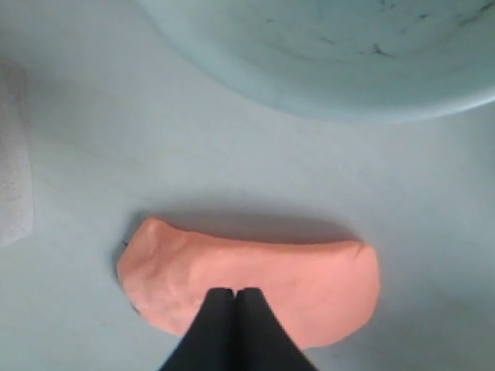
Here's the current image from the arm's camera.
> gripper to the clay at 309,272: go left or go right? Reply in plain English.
Right, I think.
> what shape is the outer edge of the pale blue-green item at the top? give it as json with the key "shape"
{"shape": "curved"}
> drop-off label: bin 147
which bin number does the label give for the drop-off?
bin 147
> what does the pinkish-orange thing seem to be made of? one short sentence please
it looks like it's made of a soft, clay-like material.
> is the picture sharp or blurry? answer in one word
blurry
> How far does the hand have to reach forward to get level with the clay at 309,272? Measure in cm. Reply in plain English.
Still 3.6 centimetres.
